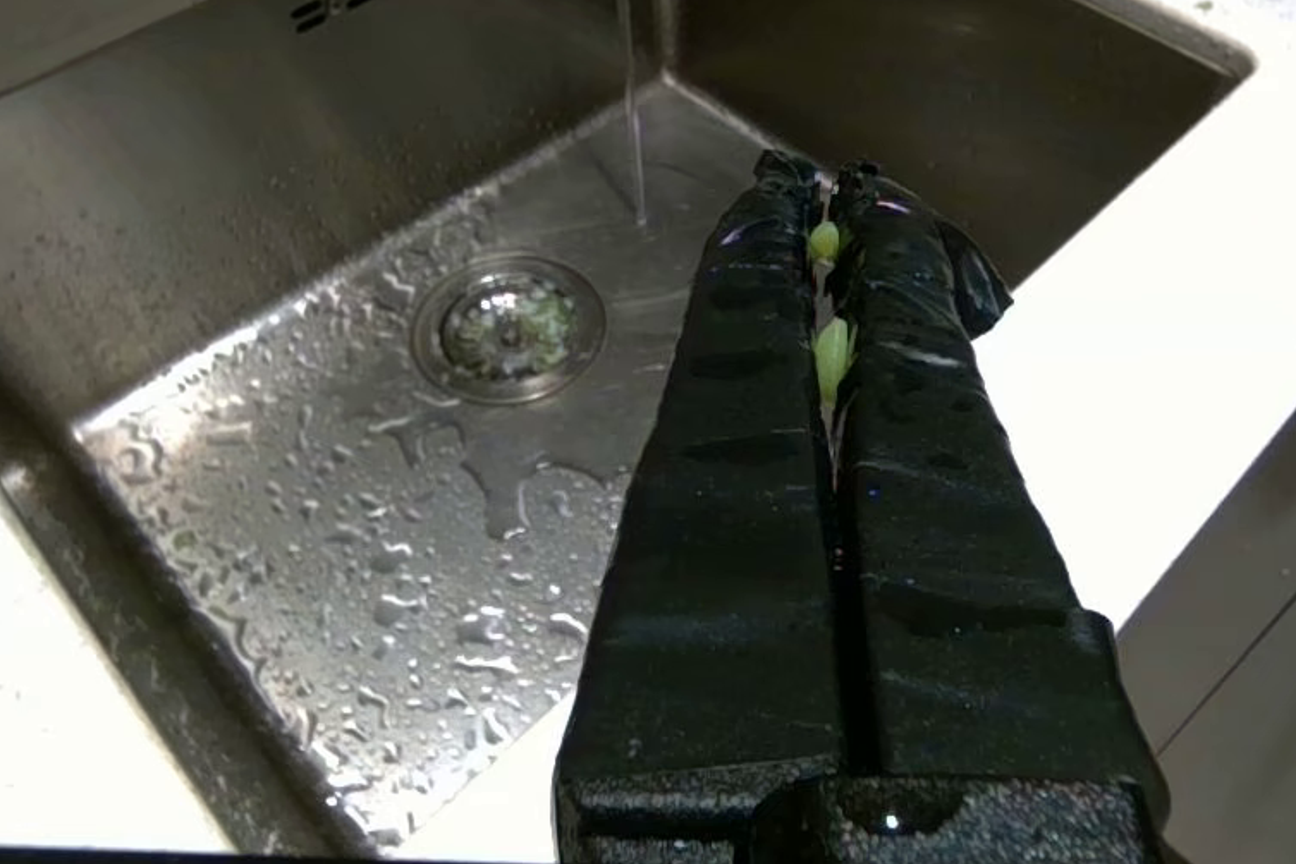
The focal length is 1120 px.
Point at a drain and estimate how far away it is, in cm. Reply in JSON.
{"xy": [506, 328], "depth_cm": 66.6}
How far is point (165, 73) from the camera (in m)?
0.547
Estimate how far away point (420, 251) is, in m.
0.703
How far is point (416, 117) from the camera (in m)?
0.674
